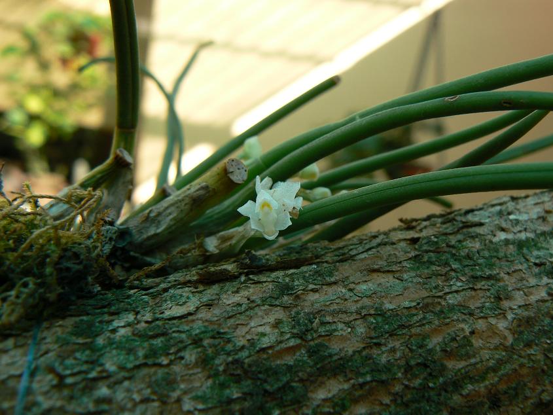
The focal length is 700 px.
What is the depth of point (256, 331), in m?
0.104
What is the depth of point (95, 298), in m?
0.107
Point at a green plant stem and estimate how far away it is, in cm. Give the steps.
Position in the image: (456, 163)
Edge pixels: (309, 240), (546, 112)
Size in the image = √((546 − 309)² + (240 − 112)²) = 269 px
Real size ≈ 4.8 cm
Depth = focal length × real size ÷ size in the image = 700 × 4.8 ÷ 269 = 12.5 cm
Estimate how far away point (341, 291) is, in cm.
11.1
